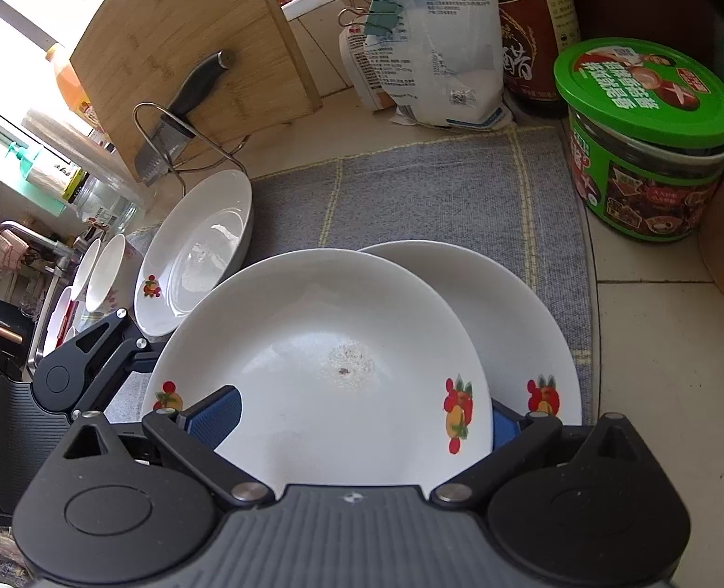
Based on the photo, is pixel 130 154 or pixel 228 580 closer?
pixel 228 580

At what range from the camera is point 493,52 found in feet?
0.535

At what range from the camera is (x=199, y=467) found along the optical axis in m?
0.062

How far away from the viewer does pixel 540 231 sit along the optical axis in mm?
179

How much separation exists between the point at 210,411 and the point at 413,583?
0.307ft

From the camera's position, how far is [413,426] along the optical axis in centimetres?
14.1

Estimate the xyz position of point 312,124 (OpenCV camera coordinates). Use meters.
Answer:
(-0.053, -0.186, 0.343)

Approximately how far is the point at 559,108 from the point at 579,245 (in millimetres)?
110

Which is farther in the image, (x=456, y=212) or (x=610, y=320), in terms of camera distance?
(x=456, y=212)

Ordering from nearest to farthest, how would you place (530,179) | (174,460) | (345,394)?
(174,460)
(345,394)
(530,179)

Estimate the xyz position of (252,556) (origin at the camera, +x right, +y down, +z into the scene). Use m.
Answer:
(-0.016, 0.039, 0.039)

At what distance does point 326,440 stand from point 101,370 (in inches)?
5.51

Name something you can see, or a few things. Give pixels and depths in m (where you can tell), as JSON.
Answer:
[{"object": "green-lidded jar", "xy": [643, 133]}, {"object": "knife", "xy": [198, 83], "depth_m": 0.237}, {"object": "wooden cutting board", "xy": [187, 54], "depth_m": 0.237}, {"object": "grey mat", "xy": [435, 188], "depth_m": 0.226}, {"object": "tabletop", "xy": [657, 341]}]

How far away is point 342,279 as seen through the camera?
6.55 inches

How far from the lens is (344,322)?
17.2 cm

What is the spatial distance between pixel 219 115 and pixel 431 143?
0.203 m

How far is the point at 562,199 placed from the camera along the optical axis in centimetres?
17.8

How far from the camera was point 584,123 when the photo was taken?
0.406 ft
